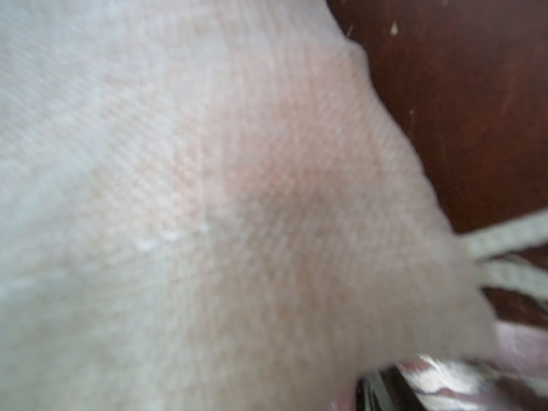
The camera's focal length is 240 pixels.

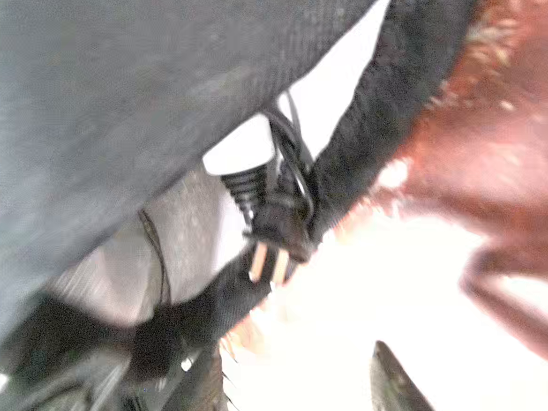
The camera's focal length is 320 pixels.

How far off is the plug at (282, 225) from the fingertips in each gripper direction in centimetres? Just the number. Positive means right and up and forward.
-0.5, +0.7, +5.4
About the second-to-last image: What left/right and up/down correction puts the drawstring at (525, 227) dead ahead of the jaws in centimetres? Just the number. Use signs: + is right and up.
+5.1, +5.9
